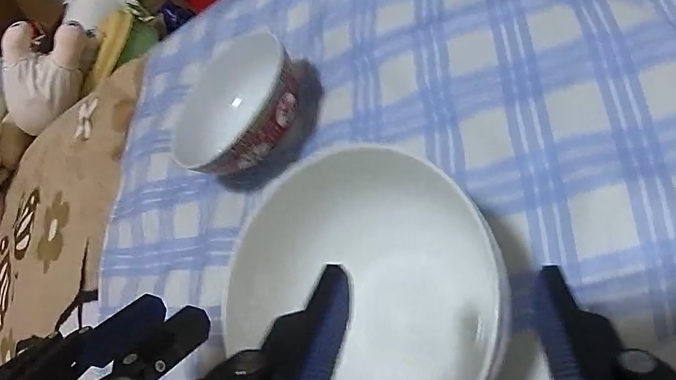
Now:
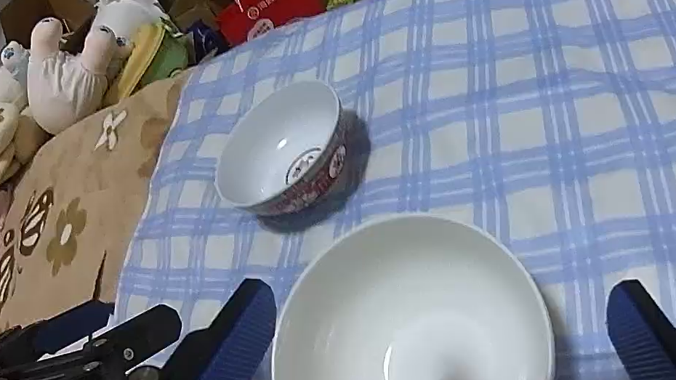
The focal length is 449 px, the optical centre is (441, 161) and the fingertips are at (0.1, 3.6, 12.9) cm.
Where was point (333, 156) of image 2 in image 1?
[279, 104]
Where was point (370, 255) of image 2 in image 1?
[313, 198]
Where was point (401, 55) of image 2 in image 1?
out of view
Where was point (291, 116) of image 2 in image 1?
[240, 72]
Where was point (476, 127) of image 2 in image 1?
[424, 56]
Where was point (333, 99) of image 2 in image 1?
[276, 47]
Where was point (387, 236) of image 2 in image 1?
[324, 175]
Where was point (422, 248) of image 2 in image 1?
[361, 184]
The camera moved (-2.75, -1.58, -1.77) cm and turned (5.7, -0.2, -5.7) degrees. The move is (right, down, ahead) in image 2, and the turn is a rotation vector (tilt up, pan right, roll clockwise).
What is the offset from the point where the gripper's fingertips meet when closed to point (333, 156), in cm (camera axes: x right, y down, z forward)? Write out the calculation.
Match in image 1: (279, 104)
Lens distortion: too large to triangulate
Depth by eye ≈ 29.7 cm
Right of the camera ≈ -7.3 cm
Down from the camera ≈ -0.3 cm
Offset = (right, down, depth) − fingertips = (-7.3, -0.3, 29.7) − (0.1, 3.6, 12.9) = (-7.4, -3.9, 16.8) cm
Between the fingers? no
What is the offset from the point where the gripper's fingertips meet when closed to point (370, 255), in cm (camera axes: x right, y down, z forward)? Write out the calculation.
Match in image 1: (313, 198)
Lens distortion: small
With the camera's turn undone = (313, 198) rotated by (-5.7, 0.2, 5.7) degrees = (308, 230)
Disparity in x = 308 − 370 = -62 px
Pixels from centre = 308 − 441 = -133 px
Depth = (focal length × move right − pixels from centre × move ahead) ÷ disparity = (449 × (-2.75) − (-133) × (-1.77)) ÷ (-62) = (-1234.75 − 235.41) ÷ (-62) = -1470.16 ÷ (-62) = 23.7 cm
Right of the camera ≈ -3.8 cm
Down from the camera ≈ 5.1 cm
Offset = (right, down, depth) − fingertips = (-3.8, 5.1, 23.7) − (0.1, 3.6, 12.9) = (-3.9, 1.5, 10.8) cm
Between the fingers? no
